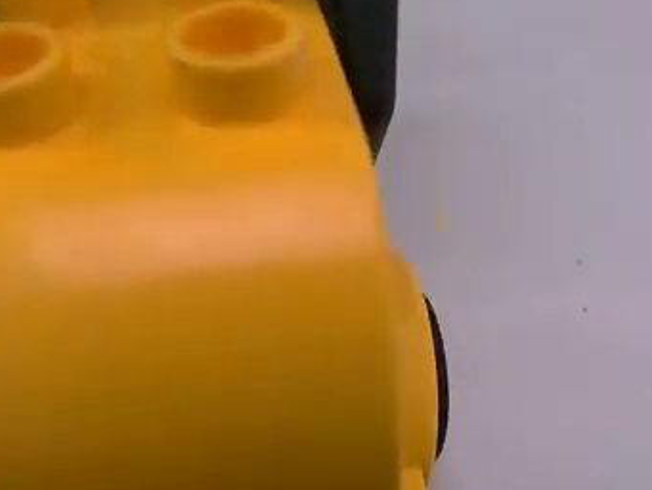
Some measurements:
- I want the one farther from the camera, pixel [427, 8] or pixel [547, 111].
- Looks like pixel [427, 8].
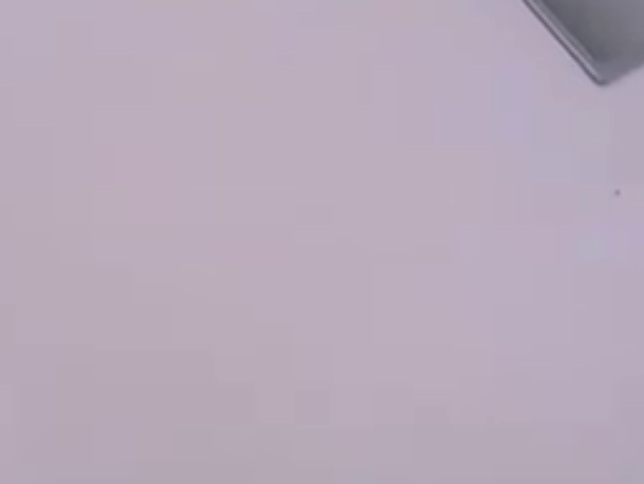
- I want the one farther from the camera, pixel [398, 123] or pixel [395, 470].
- Looks like pixel [398, 123].
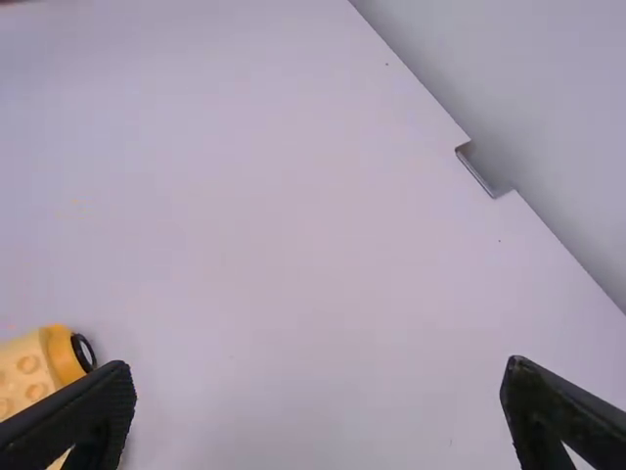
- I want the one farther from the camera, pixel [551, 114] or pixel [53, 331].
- Looks like pixel [551, 114].
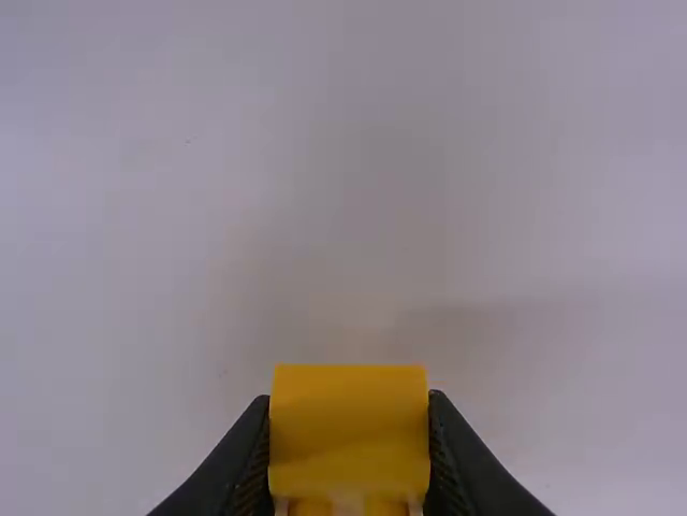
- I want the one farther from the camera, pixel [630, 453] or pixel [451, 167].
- Looks like pixel [630, 453].
